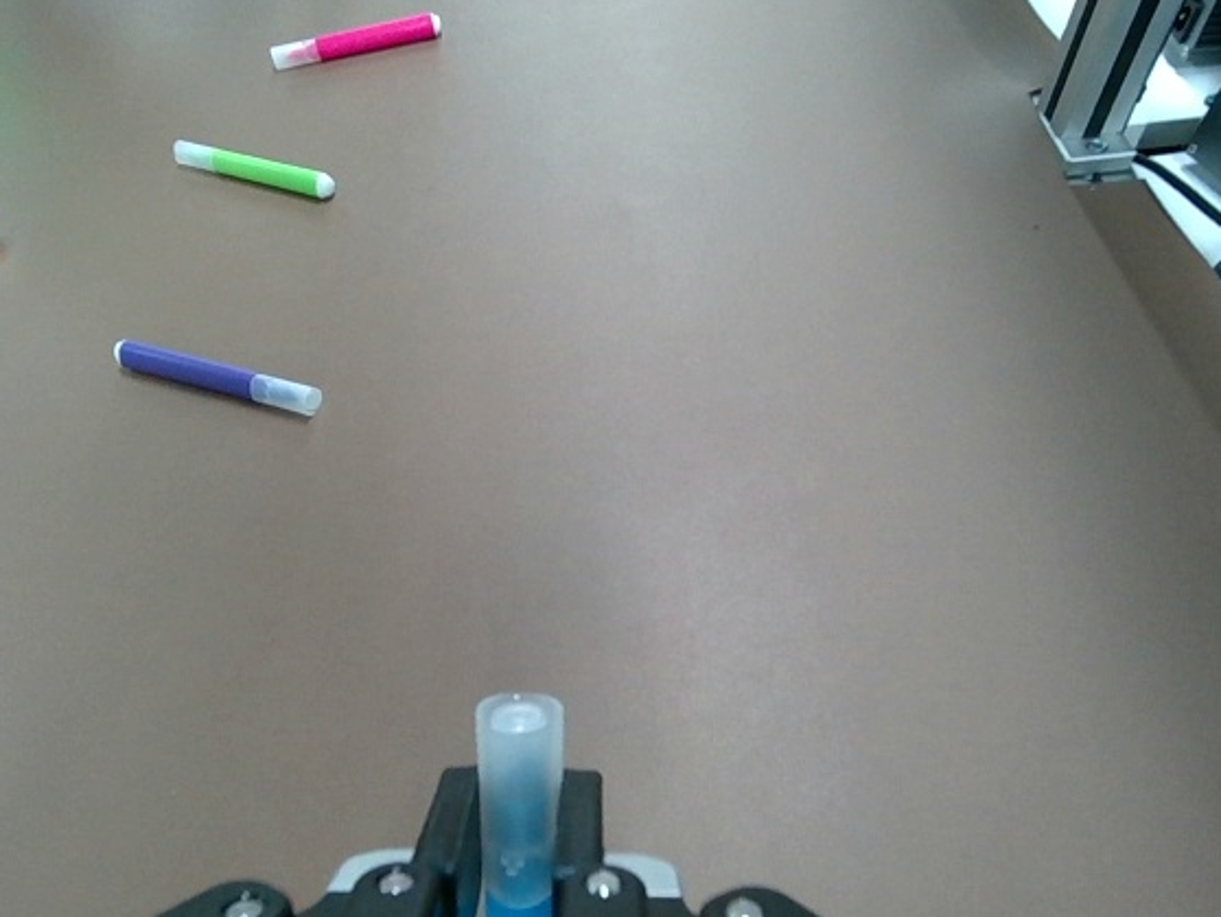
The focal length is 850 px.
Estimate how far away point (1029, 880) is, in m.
0.29
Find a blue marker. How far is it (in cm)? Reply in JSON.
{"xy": [147, 360], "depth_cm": 46.6}
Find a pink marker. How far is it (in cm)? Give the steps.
Position in the image: (419, 27)
Endpoints: (272, 58), (439, 24)
Size in the image = sqrt((439 - 272)^2 + (58 - 24)^2) = 170 px
Actual size: about 13.2 cm
Depth = focal length * actual size / size in the image = 850 * 13.2 / 170 = 66.0 cm
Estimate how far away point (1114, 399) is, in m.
0.40
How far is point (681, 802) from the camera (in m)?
0.32
